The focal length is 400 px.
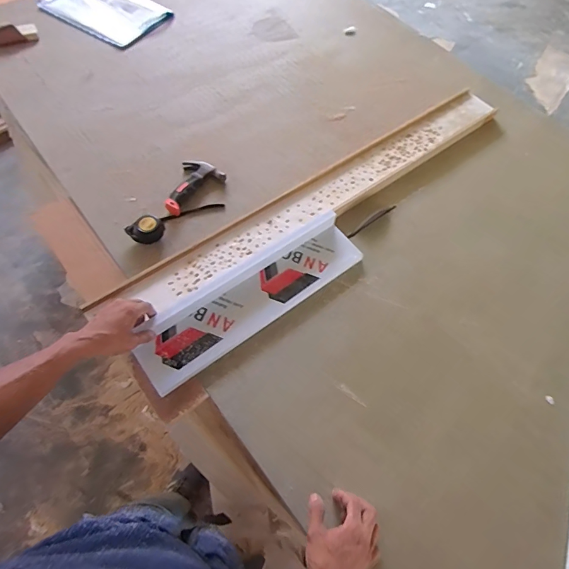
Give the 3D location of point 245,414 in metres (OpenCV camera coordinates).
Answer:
(-0.070, 0.230, 0.697)

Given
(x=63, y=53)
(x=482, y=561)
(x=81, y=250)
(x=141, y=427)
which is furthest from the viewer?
(x=141, y=427)

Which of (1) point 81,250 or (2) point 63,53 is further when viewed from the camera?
(2) point 63,53

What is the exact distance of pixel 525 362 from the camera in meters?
0.77

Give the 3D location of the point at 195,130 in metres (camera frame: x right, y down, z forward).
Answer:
(-0.227, -0.394, 1.013)

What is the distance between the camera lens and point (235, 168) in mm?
958

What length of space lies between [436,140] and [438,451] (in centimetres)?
75.2

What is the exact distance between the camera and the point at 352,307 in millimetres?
801

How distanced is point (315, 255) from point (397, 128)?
46.6cm

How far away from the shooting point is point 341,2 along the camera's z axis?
134.7cm

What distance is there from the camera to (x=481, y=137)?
1.04 metres

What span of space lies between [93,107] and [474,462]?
3.797ft

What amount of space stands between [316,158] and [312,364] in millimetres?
522

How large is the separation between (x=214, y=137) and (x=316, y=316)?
548 mm

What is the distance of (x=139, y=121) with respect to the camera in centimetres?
100.4

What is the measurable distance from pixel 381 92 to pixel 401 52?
0.829 feet

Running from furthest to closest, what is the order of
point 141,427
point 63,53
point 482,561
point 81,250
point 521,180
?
point 141,427 → point 63,53 → point 521,180 → point 81,250 → point 482,561

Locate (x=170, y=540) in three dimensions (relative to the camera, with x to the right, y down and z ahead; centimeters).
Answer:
(-14.0, 31.5, 48.6)

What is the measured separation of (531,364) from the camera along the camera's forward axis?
76.7 cm

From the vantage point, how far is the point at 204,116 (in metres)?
1.03

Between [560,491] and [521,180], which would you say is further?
[521,180]

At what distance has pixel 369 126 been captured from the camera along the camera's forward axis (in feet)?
3.43
